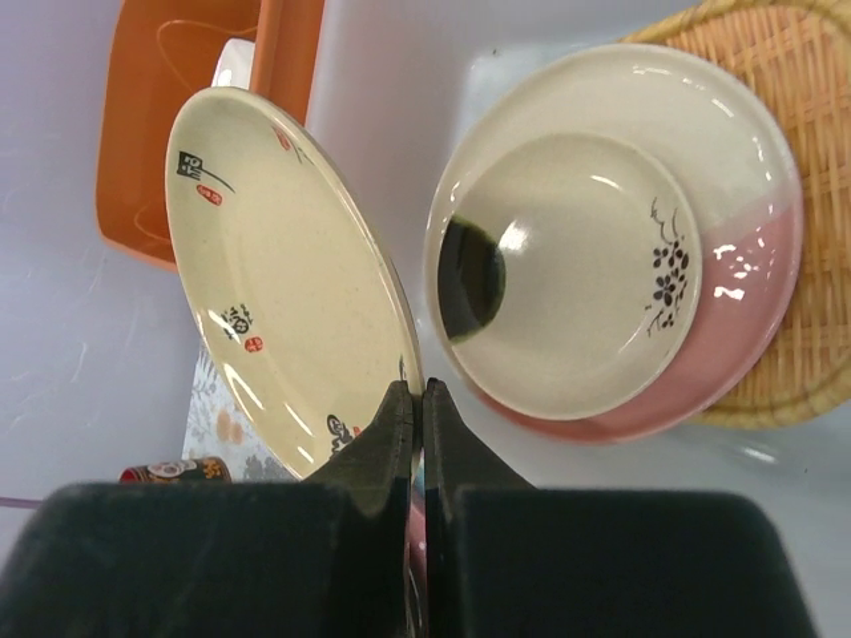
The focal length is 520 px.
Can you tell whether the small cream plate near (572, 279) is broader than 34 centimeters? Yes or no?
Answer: No
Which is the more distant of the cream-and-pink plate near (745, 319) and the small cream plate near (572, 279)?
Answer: The small cream plate
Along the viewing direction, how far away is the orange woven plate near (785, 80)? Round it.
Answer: Approx. 22 centimeters
